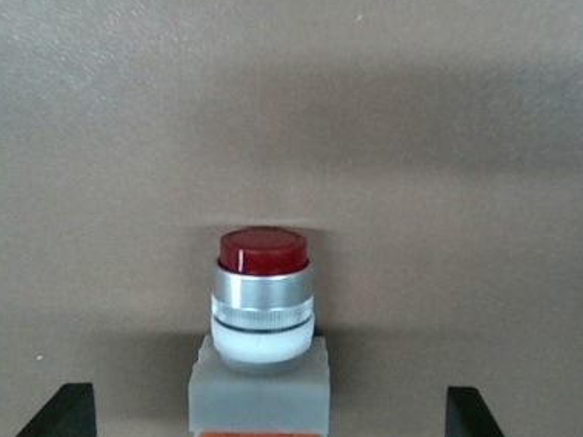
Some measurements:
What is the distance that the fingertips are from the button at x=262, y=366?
~0.7 in
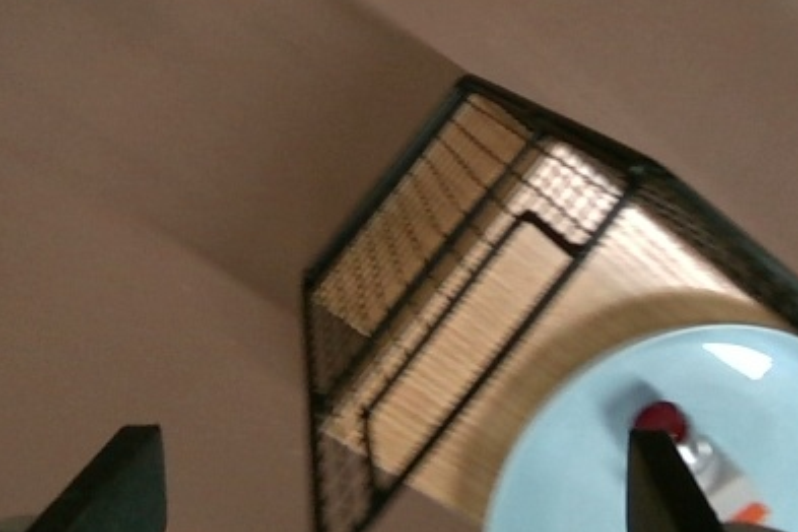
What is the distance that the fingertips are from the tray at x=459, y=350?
~6.2 in
